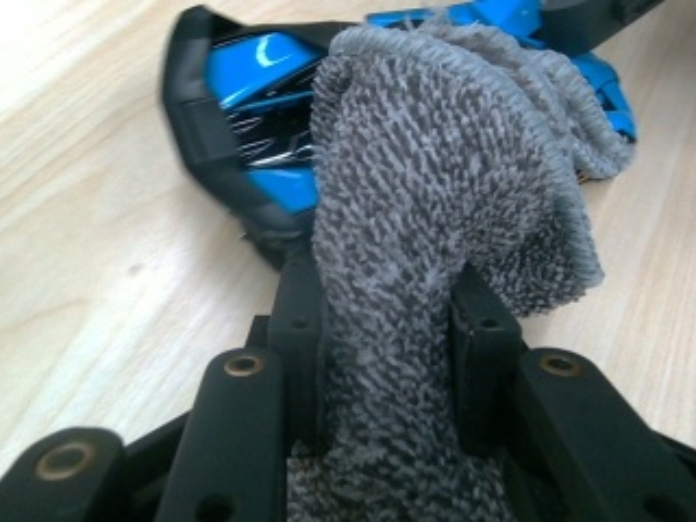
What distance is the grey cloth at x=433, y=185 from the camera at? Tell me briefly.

I'd say 3.1in.

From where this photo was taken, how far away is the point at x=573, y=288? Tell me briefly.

The point at x=573, y=288 sits about 3.9in away.

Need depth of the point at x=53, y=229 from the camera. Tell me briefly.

It's 4.8in away.

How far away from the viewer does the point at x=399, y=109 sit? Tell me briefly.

That's 3.2in.

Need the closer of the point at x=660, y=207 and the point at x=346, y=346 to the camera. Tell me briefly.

Looks like the point at x=346, y=346.

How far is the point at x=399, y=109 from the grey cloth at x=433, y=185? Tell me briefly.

Just about 0.6in.

